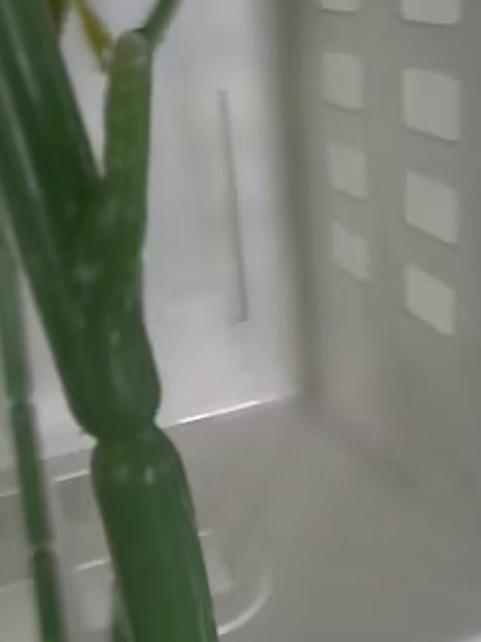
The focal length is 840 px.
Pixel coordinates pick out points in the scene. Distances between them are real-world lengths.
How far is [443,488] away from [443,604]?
0.102ft

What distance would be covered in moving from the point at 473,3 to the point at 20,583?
0.604 feet

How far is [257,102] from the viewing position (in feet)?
0.80

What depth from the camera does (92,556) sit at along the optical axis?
0.23 meters

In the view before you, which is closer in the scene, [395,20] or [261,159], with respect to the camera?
[395,20]

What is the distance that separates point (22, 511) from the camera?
25.0 cm

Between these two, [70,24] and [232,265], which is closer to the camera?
[70,24]

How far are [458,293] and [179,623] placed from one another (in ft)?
0.47

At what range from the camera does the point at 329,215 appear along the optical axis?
25.1cm

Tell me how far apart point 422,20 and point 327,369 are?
12.2cm

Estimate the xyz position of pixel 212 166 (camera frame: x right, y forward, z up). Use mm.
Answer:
(-8, 247, 46)

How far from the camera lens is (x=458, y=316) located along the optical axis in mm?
204

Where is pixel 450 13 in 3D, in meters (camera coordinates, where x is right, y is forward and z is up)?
(0.045, 0.180, 0.066)

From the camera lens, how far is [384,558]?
0.22 metres

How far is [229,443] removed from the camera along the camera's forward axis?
27.1 cm

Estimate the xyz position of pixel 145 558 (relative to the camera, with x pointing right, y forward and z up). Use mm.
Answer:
(-8, 73, -21)

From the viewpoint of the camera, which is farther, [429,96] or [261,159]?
[261,159]

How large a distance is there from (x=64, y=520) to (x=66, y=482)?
0.61 inches

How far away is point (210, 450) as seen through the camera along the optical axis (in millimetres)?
268

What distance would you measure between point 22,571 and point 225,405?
0.09m

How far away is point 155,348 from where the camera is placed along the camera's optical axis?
0.27m
